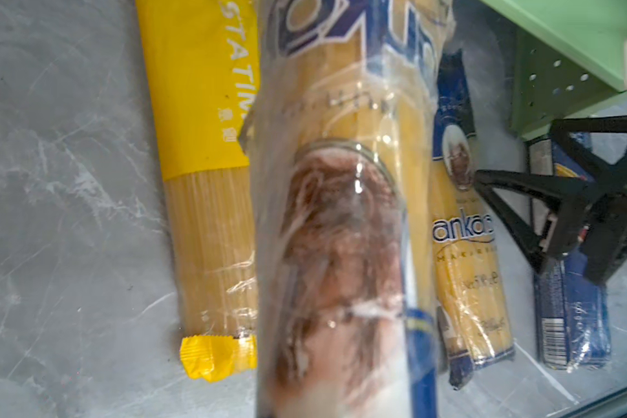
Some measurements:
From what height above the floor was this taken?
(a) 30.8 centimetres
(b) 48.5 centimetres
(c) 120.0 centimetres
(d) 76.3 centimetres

(a) 30.8 centimetres

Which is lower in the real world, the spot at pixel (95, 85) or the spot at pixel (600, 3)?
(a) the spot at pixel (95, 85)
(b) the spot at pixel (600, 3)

(a) the spot at pixel (95, 85)

